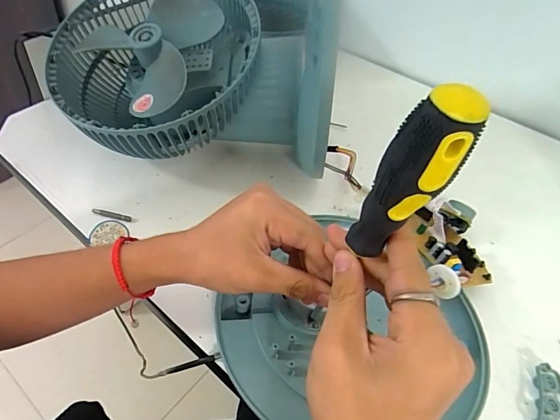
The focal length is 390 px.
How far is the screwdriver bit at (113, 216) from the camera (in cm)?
46.2
